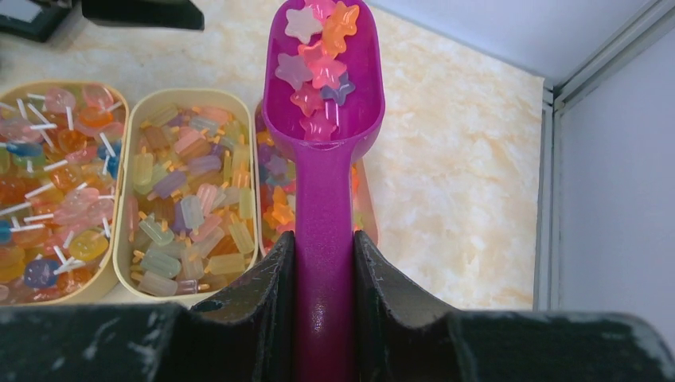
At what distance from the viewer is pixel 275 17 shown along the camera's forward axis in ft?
0.62

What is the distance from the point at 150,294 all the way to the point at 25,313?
0.25 m

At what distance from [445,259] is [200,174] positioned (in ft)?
0.80

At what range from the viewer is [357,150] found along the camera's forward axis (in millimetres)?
149

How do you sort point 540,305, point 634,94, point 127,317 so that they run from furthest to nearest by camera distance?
1. point 634,94
2. point 540,305
3. point 127,317

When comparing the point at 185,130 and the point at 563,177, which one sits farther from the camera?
the point at 563,177

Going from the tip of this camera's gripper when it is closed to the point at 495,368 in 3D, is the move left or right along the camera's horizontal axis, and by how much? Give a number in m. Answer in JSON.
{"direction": "right", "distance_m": 0.018}

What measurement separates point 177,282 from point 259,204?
0.277 feet

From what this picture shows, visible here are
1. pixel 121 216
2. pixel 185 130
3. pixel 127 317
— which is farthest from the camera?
pixel 185 130

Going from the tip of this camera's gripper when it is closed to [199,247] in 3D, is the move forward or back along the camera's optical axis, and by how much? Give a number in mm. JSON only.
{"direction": "forward", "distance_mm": 126}

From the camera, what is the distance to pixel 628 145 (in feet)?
1.26

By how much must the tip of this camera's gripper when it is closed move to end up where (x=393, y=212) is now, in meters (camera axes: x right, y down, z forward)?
(0.061, -0.001, 0.205)

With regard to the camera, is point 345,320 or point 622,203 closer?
point 345,320

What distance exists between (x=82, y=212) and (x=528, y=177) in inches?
17.84

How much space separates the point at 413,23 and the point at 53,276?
517mm

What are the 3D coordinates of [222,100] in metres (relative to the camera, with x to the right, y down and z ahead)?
(-0.109, -0.088, 0.326)

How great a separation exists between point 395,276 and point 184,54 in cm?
38.9

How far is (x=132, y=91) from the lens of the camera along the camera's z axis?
1.154 ft

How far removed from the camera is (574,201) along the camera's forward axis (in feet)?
1.40

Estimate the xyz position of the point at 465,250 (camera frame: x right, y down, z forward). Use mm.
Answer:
(131, 58, 353)

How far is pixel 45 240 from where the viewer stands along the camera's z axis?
256 millimetres

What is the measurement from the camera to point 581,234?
0.40m

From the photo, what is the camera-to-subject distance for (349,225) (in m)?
0.13

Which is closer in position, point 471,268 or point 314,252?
point 314,252

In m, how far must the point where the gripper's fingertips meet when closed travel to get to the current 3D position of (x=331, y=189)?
0.03

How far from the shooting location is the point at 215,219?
0.926 ft

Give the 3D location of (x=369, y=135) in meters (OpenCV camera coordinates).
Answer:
(0.014, -0.026, 0.153)
